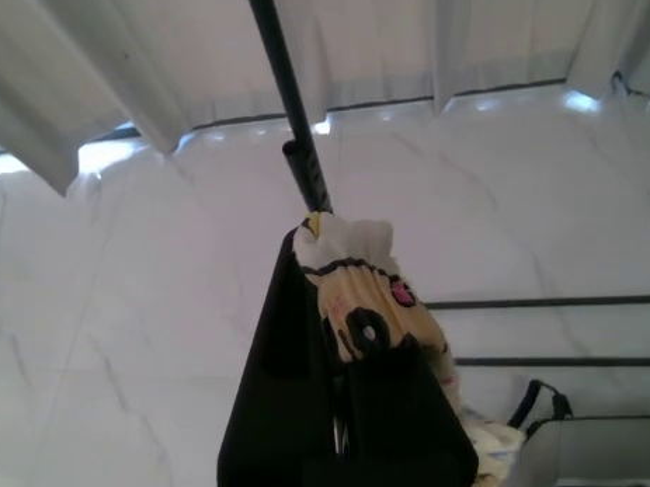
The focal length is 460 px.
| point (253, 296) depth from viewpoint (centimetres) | 129 |
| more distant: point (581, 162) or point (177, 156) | point (177, 156) |
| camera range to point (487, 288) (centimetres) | 119 |
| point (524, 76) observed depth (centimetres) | 142 |
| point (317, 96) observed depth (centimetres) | 146 |
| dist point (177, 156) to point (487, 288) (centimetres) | 111 |
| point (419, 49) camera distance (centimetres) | 136 |
